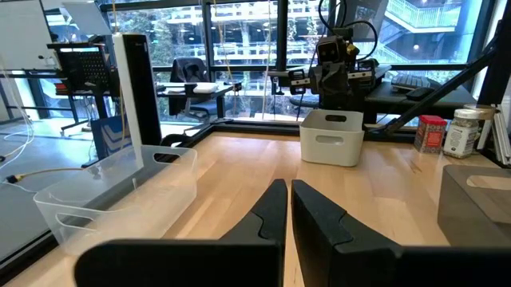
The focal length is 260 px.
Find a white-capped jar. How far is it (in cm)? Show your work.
Position in the image: (458, 147)
Opposite edges: (455, 157), (468, 109)
Span in the image = sqrt((468 - 455)**2 + (157 - 109)**2) = 50 px
Physical span ~ 10.8 cm
Distance from the camera = focal length * physical span / span in the image = 260 * 10.8 / 50 = 56.2 cm
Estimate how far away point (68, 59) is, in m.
2.149
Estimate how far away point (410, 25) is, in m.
3.104
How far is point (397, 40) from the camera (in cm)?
318.7
